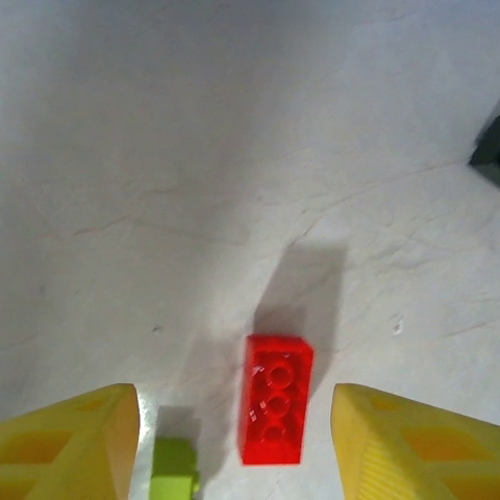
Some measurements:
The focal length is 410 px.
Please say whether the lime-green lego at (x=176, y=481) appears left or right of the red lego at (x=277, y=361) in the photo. left
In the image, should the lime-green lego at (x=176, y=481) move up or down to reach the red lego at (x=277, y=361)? up
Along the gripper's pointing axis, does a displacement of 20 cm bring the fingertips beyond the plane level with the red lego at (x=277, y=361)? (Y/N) Y
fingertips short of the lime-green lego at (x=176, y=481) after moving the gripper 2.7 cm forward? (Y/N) Y
